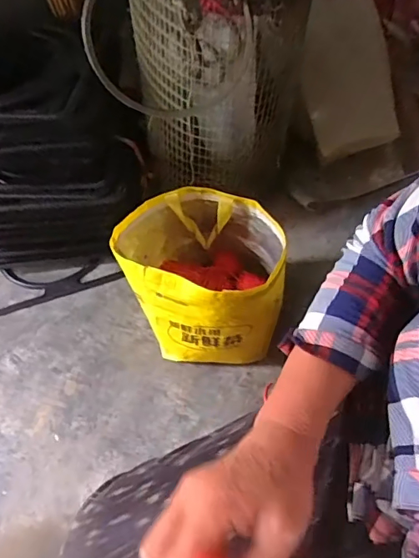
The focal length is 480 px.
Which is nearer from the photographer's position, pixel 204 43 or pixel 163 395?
pixel 204 43

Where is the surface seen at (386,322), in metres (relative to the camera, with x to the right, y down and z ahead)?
(0.150, 0.037, 0.414)

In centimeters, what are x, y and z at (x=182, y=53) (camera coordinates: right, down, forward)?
(-4.1, -33.8, 72.0)

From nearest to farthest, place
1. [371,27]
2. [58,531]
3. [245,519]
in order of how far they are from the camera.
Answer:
[245,519], [58,531], [371,27]

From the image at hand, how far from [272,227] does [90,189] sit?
0.350m

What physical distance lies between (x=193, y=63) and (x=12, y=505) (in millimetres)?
767

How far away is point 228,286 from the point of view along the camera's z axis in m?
0.902

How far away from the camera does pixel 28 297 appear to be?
39.88 inches

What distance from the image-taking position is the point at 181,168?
948 mm

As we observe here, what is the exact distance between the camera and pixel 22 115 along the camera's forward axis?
2.544ft

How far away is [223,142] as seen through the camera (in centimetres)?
85.2

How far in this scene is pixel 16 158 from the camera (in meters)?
0.846

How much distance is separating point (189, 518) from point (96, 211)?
0.692 meters

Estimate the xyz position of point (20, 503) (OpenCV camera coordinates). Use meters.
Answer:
(-0.314, 0.372, 0.807)

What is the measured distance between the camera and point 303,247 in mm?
1002

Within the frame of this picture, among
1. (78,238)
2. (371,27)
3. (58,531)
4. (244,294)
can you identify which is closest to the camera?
(244,294)

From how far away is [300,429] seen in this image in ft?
1.162

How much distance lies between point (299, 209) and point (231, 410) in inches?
17.43

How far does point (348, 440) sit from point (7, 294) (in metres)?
0.808

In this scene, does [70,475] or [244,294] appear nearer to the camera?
[244,294]

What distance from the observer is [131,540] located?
16.92 inches

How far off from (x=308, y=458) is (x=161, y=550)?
4.49 inches

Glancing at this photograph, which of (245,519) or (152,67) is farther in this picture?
(152,67)
